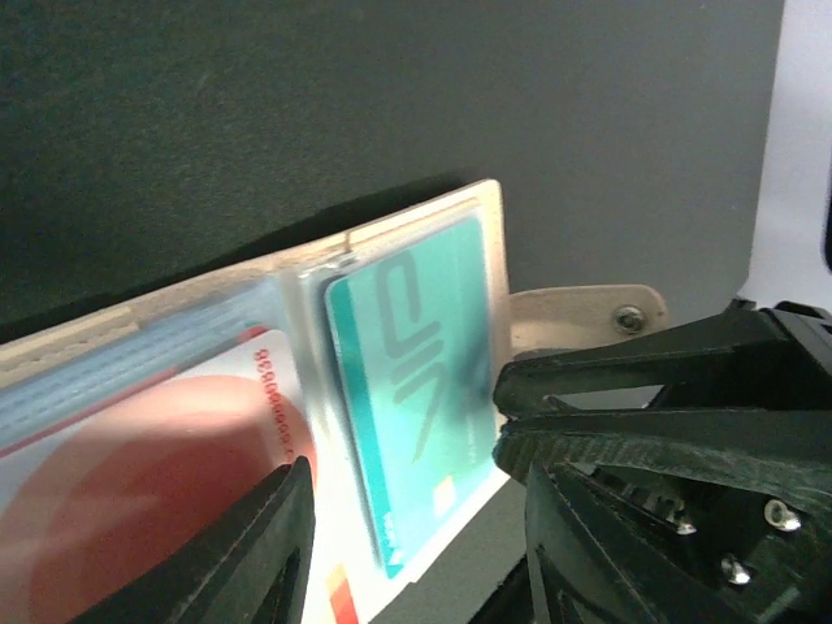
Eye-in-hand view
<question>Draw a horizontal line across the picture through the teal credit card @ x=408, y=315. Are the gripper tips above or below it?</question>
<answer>below</answer>
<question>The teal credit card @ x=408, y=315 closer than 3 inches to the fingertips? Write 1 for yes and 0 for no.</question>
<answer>1</answer>
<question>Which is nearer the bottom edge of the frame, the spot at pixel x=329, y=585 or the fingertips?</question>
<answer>the spot at pixel x=329, y=585</answer>
